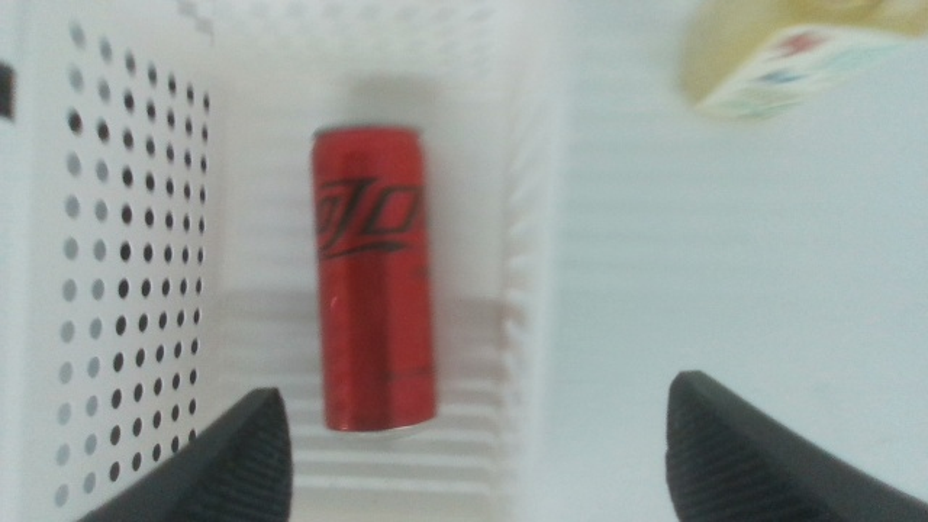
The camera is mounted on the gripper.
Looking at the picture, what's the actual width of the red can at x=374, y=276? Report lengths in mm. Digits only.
47
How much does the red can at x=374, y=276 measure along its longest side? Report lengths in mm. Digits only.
127
